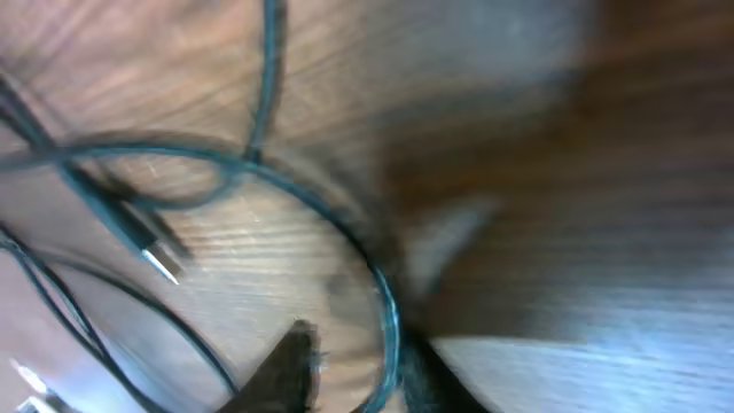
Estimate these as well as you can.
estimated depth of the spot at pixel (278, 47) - 7.0 centimeters
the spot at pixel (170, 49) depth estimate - 8.3 centimeters
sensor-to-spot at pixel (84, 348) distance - 31.1 centimeters
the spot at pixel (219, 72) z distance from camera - 8.0 centimeters
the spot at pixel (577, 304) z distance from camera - 7.1 centimeters
